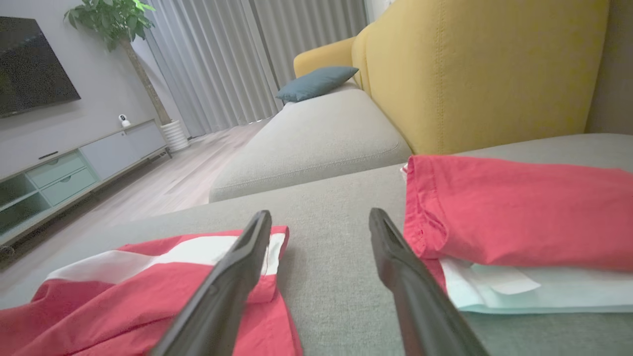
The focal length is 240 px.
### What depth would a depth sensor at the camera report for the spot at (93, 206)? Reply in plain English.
Its depth is about 2.07 m.

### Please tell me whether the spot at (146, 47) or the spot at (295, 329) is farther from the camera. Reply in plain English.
That would be the spot at (146, 47).

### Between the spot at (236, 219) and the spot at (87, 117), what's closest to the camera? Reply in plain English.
The spot at (236, 219), it seems.

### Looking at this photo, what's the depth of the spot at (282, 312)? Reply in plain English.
Approximately 0.18 m.

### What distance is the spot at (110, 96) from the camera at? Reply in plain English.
I'd estimate 2.63 m.

